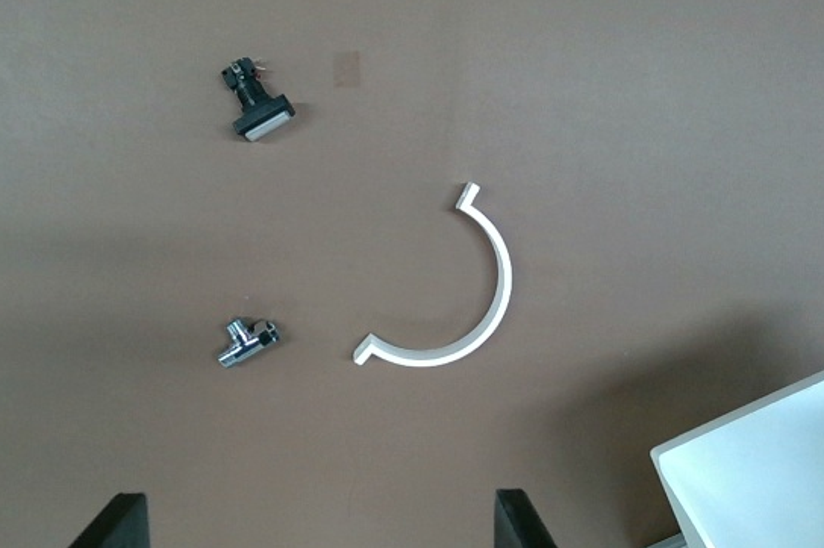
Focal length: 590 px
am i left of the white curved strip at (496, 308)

Yes

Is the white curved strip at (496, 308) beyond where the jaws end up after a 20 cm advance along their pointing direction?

Yes

